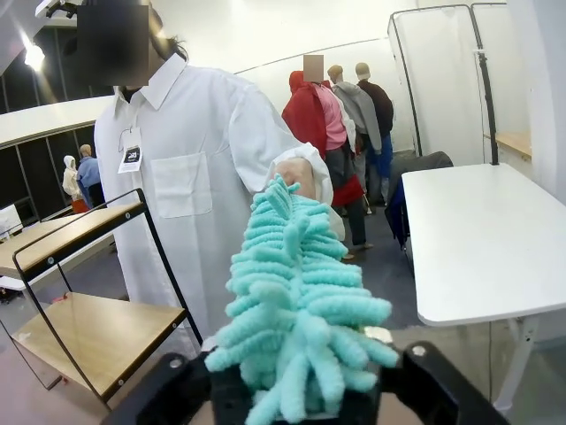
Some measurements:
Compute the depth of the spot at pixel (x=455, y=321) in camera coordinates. Looks like 52 cm.
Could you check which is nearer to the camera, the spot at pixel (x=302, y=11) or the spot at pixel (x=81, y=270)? The spot at pixel (x=81, y=270) is nearer the lens.
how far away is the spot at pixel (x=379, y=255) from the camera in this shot Maybe 259 cm.
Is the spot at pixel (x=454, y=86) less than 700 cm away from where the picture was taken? Yes
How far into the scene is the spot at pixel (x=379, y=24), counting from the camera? Roughly 488 cm from the viewpoint.
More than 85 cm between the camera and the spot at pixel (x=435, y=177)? Yes
